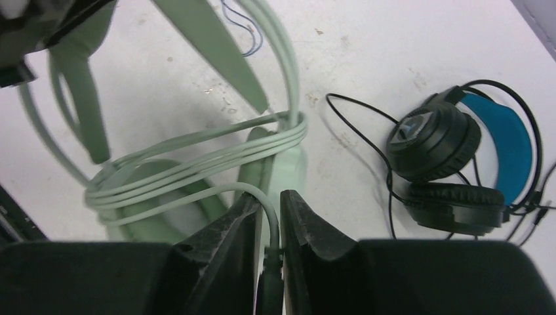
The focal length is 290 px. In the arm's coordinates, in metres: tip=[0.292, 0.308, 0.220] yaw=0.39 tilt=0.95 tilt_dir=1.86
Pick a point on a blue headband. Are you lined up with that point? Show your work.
Blue headband: at (515, 146)
Spot straight below the gripper: (263, 189)
Offset right in the picture ≈ 0.360 m
Offset up in the picture ≈ 0.050 m
Picture right, in the arm's axes = (cos(yaw), sin(yaw)) = (cos(0.39), sin(0.39)) = (0.925, 0.380)
Picture up, in the arm's axes = (-sin(yaw), cos(yaw)) = (-0.380, 0.925)
Move = offset right × picture right + offset up × picture up = 0.360 × (0.925, 0.380) + 0.050 × (-0.380, 0.925) = (0.314, 0.183) m
Goal = tip + move = (0.292, 0.308) + (0.314, 0.183) = (0.606, 0.491) m
Distance to move = √(0.314² + 0.183²) = 0.363 m
Lined up (within 0.02 m)? 0.363 ≥ 0.02, so no
